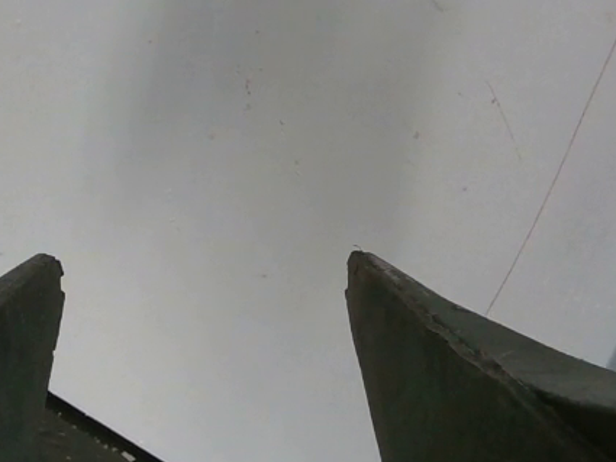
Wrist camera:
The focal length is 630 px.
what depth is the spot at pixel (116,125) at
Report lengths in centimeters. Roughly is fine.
29 cm.

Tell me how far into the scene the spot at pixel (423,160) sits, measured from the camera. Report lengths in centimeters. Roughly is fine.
26 cm.

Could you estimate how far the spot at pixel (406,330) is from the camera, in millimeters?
111 mm.

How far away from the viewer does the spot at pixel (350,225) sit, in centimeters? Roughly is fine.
27 cm.

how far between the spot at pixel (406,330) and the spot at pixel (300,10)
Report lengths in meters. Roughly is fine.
0.19 m.

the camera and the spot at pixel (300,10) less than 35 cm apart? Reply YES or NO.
YES.

